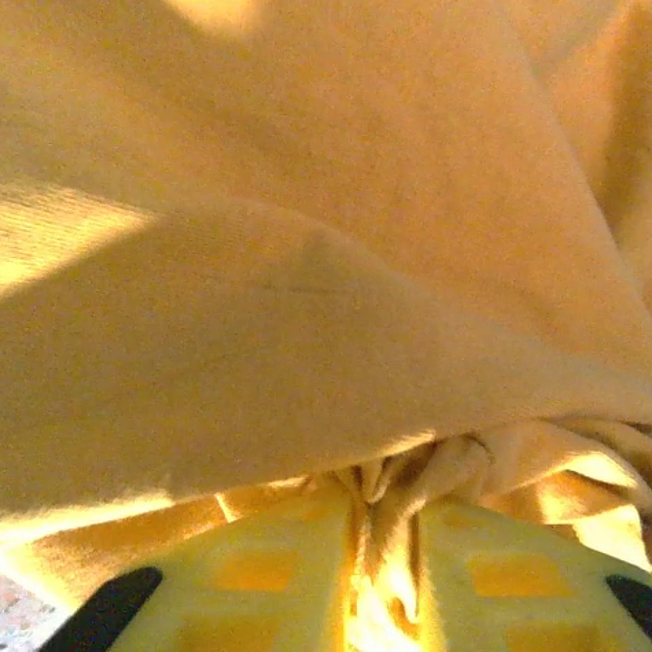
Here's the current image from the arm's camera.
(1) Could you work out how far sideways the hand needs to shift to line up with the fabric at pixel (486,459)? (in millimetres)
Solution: The sideways correction needed to align the end effector with the fabric at pixel (486,459) is 16 mm right.
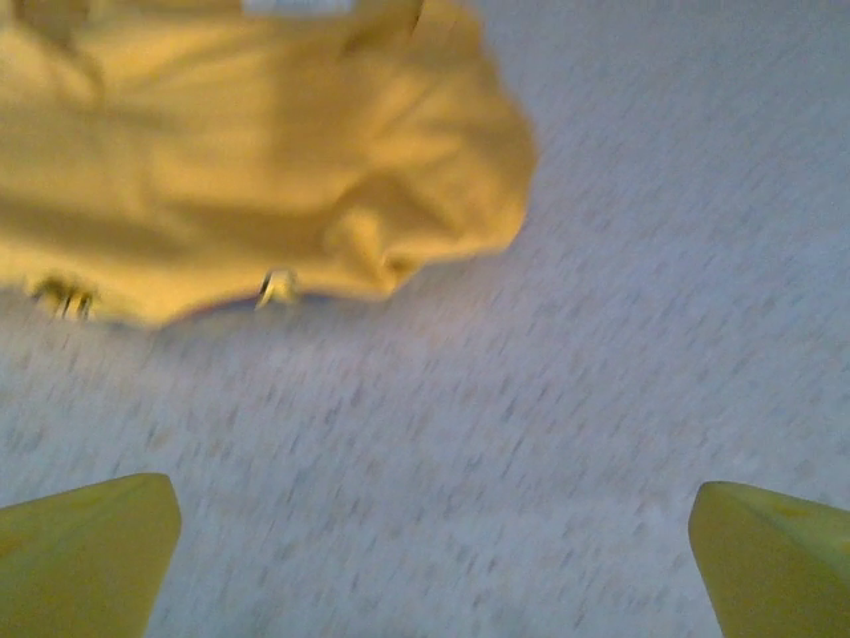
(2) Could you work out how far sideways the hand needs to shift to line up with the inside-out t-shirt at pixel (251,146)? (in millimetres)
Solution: The sideways correction needed to align the end effector with the inside-out t-shirt at pixel (251,146) is 63 mm left.
